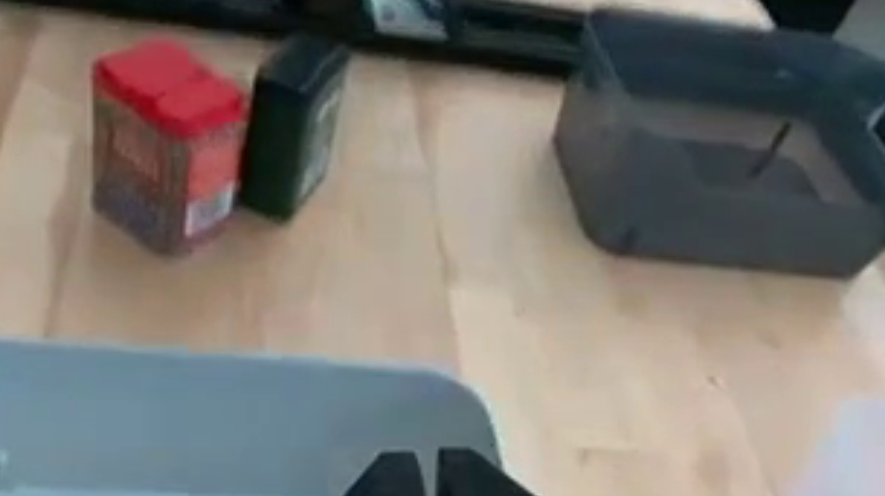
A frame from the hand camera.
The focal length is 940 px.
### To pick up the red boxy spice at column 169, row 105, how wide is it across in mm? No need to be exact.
71 millimeters.

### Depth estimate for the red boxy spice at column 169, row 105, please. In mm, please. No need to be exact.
410 millimeters.

